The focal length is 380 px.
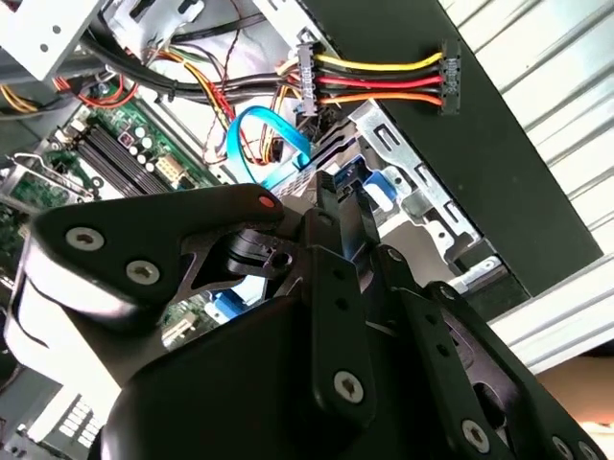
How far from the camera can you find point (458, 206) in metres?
0.17

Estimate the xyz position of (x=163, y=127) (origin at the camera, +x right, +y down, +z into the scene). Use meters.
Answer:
(-0.121, -0.086, 0.322)

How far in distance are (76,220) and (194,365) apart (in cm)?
3.6

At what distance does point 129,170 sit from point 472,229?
0.28 meters

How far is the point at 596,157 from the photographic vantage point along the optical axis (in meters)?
0.32

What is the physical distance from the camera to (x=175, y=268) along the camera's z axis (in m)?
0.07

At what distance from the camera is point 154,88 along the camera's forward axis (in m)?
0.26

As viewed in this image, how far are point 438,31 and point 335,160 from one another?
3.22 inches

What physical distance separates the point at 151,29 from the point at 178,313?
27.3cm

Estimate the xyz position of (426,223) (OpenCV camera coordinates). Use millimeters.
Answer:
(58, -2, 183)

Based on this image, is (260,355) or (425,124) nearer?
(260,355)

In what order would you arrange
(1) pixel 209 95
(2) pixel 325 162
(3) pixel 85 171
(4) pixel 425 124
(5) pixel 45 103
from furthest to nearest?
1. (3) pixel 85 171
2. (5) pixel 45 103
3. (1) pixel 209 95
4. (2) pixel 325 162
5. (4) pixel 425 124

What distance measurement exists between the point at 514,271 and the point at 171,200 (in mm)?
155

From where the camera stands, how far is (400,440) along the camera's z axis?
0.07 meters

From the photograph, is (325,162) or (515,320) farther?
(515,320)

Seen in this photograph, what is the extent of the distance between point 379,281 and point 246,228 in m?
0.04

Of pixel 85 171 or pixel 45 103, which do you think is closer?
pixel 45 103

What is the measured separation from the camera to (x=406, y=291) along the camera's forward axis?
0.333 feet

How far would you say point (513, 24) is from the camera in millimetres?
281

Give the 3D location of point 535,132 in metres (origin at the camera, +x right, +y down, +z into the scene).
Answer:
(0.193, -0.080, 0.316)

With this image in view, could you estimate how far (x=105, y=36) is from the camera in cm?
20.8

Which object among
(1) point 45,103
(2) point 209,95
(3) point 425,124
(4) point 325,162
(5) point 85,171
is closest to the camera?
(3) point 425,124

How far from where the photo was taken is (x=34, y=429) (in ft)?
1.10
